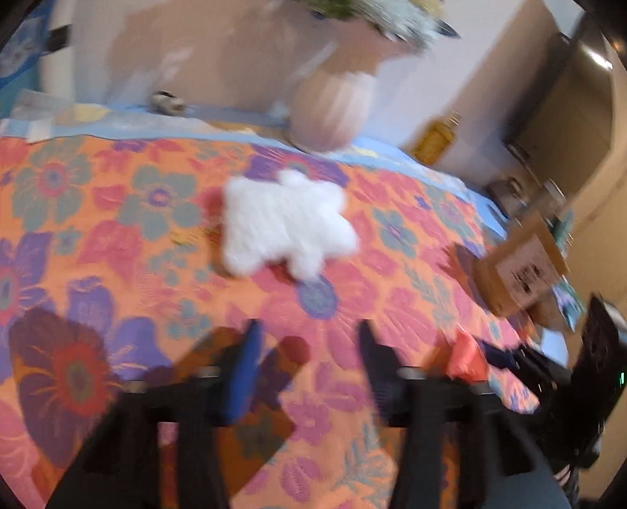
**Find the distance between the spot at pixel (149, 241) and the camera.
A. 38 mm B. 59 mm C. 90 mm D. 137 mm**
D.

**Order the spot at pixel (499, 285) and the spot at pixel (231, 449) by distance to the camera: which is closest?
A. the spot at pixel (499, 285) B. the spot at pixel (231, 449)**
B.

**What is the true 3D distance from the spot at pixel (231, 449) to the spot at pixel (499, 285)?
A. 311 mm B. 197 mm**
A.

